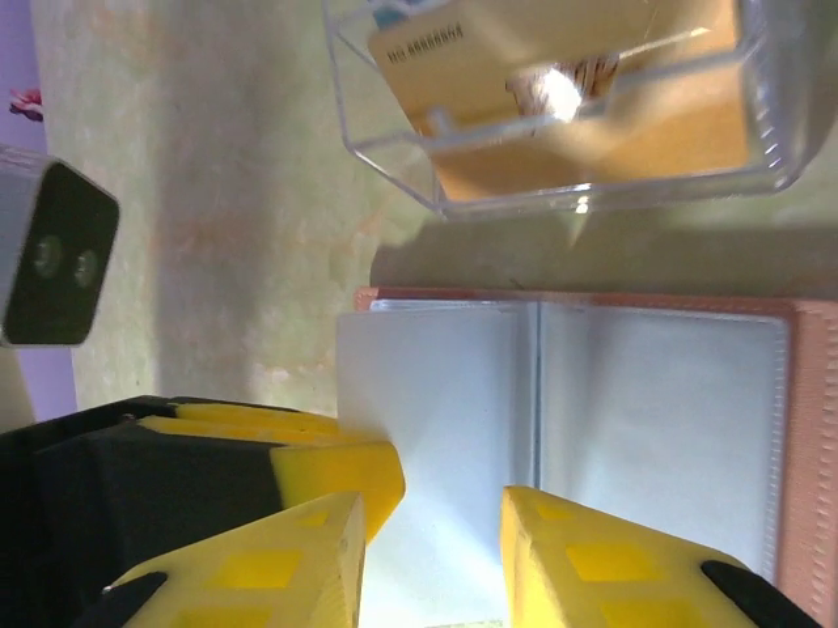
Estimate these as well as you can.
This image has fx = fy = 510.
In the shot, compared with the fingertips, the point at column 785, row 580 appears lower.
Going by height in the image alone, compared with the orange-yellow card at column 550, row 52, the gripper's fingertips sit lower.
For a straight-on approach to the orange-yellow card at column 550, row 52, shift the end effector 28 mm to the right and 78 mm up.
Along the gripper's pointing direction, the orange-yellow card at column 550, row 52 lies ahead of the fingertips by 62 mm.
